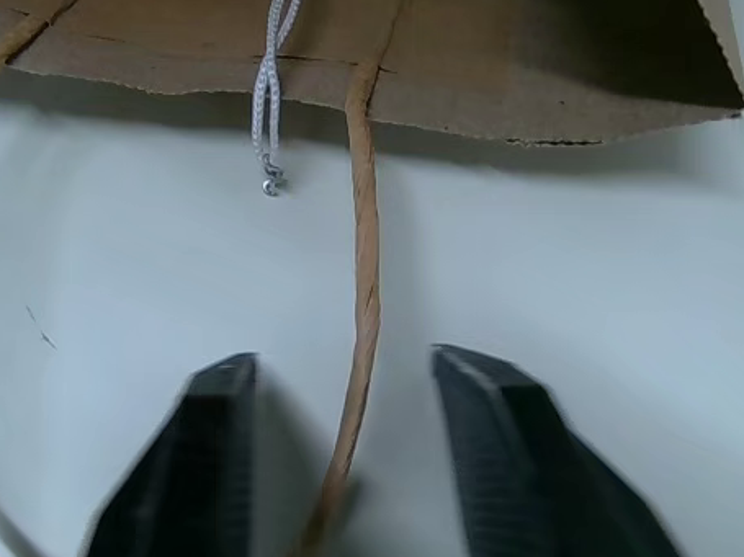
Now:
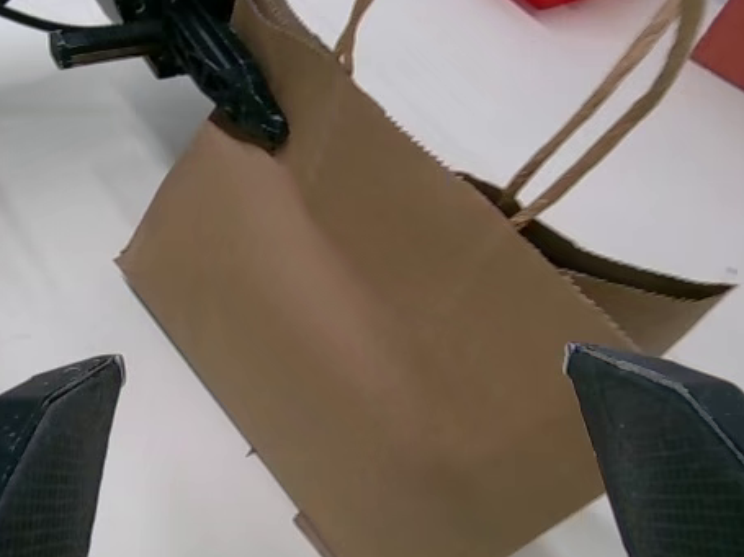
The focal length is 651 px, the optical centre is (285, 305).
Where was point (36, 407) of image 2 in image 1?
on the gripper
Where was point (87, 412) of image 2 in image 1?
on the gripper
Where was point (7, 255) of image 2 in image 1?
out of view
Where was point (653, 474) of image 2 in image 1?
on the gripper
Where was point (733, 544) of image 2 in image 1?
on the gripper
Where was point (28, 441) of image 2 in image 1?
on the gripper
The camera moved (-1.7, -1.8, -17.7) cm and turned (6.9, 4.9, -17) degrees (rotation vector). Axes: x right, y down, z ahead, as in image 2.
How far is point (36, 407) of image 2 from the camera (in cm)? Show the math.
Match in image 1: it moves with the camera, so can't triangulate
Depth by eye ~ 7.5 cm
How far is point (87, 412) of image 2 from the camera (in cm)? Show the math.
Match in image 1: it moves with the camera, so can't triangulate
Depth by eye ~ 8.7 cm
